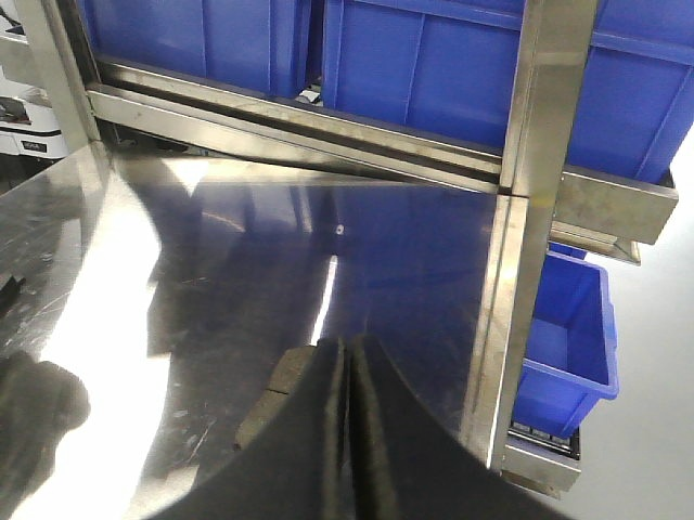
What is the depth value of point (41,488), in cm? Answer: 34.1cm.
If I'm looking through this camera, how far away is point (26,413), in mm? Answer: 390mm.
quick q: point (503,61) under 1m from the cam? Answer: Yes.
